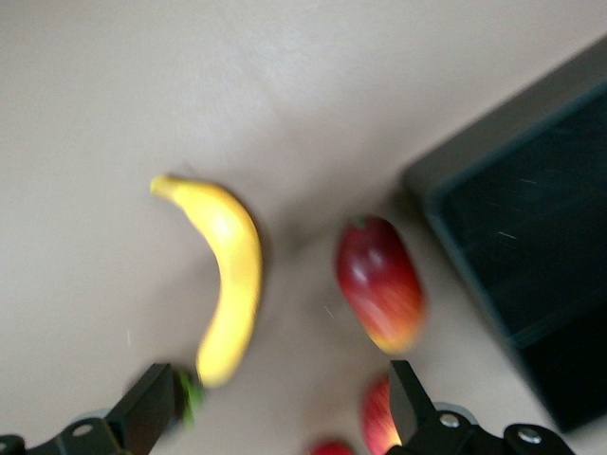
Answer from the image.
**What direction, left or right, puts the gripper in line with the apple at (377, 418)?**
right

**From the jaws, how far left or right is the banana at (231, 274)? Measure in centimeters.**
left: 4.9

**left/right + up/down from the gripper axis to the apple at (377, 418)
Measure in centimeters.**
right: 7.3 and down: 11.9

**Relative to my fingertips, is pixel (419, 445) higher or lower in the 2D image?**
lower

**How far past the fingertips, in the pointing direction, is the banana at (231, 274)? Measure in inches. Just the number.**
5.1

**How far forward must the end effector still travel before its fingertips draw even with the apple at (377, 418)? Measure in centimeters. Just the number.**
15.3

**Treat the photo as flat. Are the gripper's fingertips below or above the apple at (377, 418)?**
above

